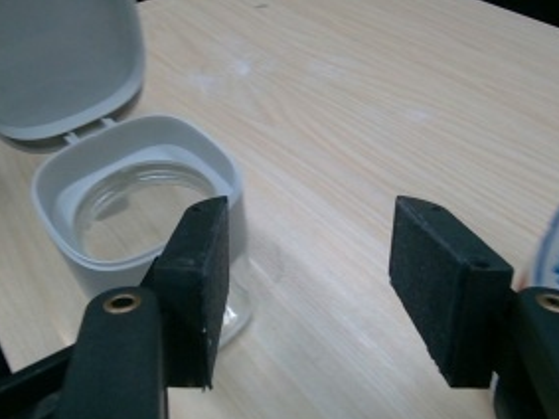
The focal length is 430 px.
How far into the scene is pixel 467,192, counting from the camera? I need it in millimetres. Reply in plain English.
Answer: Pixel 467,192 has a depth from the camera of 306 millimetres.
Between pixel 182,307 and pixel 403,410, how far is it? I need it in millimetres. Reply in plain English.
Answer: The distance separating pixel 403,410 and pixel 182,307 is roughly 178 millimetres.
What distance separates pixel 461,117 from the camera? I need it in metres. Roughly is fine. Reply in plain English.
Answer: In camera coordinates, pixel 461,117 has a depth of 0.37 metres.
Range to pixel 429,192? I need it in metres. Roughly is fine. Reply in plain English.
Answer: From where the picture was taken, pixel 429,192 is about 0.31 metres away.
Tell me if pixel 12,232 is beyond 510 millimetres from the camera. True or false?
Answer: False.
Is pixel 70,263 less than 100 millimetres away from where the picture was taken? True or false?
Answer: False.
